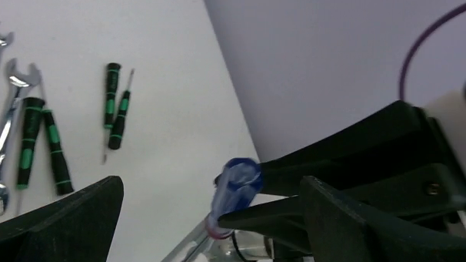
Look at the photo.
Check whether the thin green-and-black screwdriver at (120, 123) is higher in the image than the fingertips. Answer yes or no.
yes
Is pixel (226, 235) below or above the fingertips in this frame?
below
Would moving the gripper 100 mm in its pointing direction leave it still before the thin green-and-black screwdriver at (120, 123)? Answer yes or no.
yes
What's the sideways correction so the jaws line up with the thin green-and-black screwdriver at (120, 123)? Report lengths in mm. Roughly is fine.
left 135 mm
